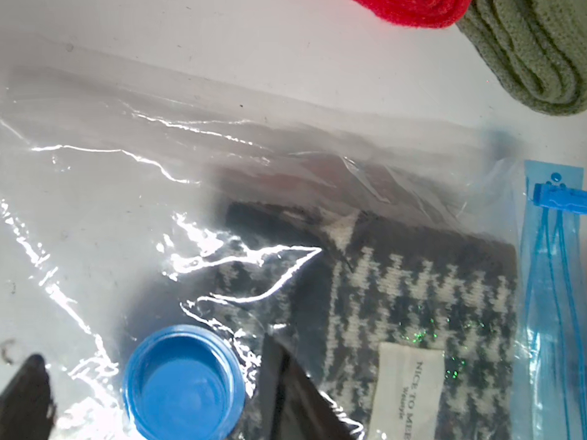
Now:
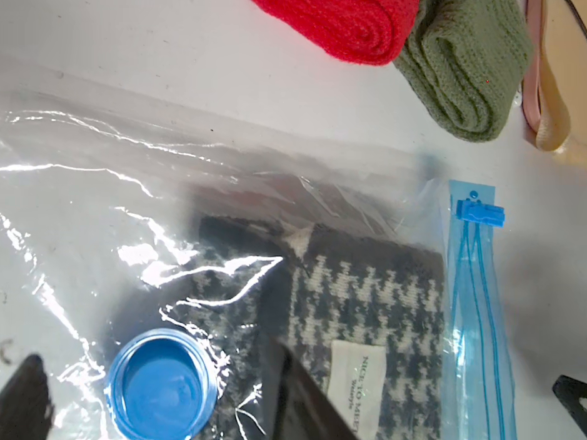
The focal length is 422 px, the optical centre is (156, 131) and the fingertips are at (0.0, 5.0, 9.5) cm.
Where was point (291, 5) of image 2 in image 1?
out of view
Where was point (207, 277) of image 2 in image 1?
[234, 269]
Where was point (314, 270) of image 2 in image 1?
[358, 263]
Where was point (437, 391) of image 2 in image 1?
[506, 402]
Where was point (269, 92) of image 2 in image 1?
[308, 62]
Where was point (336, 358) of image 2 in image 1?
[384, 362]
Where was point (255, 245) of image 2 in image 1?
[290, 235]
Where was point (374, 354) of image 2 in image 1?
[429, 358]
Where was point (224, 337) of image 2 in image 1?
[252, 336]
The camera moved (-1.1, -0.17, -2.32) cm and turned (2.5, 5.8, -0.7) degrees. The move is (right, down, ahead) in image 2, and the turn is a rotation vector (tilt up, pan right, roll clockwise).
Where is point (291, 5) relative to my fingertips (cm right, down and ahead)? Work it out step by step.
Same point in image 1: out of view, so can't triangulate
Estimated depth ≈ 28.3 cm
Right of the camera ≈ 9.1 cm
Down from the camera ≈ -7.9 cm
Offset = (right, down, depth) − fingertips = (9.1, -7.9, 28.3) − (0.0, 5.0, 9.5) = (9.1, -12.9, 18.8) cm
Between the fingers? no
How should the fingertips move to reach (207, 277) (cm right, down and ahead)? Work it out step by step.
Same point in image 1: (234, 269)
Lens distortion: small
Corrected for the turn = (234, 269) rotated by (-2.5, -5.8, 0.7) degrees = (190, 288)
Parallax in x = 190 − 207 = -17 px
Pixels from centre = 190 − 156 = 34 px
Depth = (focal length × move right − pixels from centre × move ahead) / parallax = (422 × (-1.1) − 34 × (-2.32)) / (-17) = (-464.2 − (-78.88)) / (-17) = -385.32 / (-17) = 22.7 cm
Right of the camera ≈ 2.7 cm
Down from the camera ≈ 7.3 cm
Offset = (right, down, depth) − fingertips = (2.7, 7.3, 22.7) − (0.0, 5.0, 9.5) = (2.7, 2.3, 13.2) cm
Between the fingers? no
